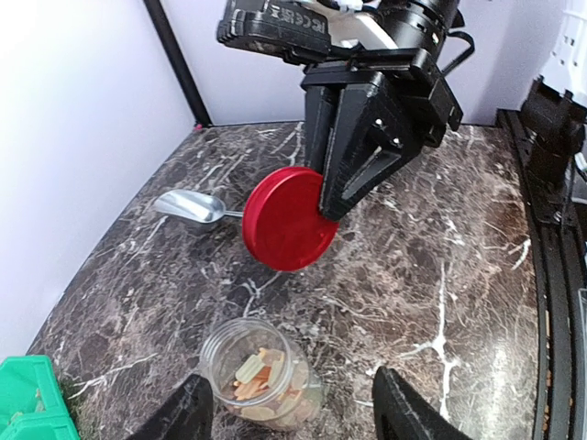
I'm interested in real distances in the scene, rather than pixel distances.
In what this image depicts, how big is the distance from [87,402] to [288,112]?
0.708 m

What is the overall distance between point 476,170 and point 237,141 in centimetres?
47.0

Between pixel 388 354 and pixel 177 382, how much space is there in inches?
9.26

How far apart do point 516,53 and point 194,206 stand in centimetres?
64.0

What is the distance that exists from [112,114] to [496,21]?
77.5cm

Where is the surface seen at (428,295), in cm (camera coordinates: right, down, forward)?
(15.6, 8.1, 31.4)

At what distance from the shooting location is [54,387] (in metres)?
0.300

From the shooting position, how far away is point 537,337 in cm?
23.7

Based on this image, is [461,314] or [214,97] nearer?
[461,314]

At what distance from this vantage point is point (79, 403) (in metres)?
0.313

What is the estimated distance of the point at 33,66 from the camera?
38.8cm

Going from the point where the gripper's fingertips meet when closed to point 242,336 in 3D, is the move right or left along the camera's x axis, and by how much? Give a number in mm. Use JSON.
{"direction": "left", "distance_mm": 33}

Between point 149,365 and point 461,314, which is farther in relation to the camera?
point 149,365

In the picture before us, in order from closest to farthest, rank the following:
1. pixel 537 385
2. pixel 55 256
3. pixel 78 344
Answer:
pixel 537 385, pixel 78 344, pixel 55 256

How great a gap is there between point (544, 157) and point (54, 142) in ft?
2.610

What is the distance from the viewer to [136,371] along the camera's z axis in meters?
0.335

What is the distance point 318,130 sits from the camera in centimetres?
18.8

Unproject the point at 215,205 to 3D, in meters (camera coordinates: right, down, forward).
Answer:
(-0.107, -0.023, 0.466)

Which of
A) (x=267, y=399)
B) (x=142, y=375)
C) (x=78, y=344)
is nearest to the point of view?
(x=267, y=399)

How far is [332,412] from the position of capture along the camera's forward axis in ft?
0.849

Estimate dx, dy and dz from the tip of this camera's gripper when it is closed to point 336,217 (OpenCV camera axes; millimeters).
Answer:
(28, -56, 100)

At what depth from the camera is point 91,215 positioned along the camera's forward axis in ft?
1.817

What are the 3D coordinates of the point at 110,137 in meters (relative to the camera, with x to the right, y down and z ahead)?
(-0.369, -0.177, 0.577)

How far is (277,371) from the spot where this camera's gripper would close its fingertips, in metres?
0.111

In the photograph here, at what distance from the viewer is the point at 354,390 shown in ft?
0.878

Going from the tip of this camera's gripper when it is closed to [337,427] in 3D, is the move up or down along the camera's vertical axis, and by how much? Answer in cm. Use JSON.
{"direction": "down", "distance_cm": 13.7}
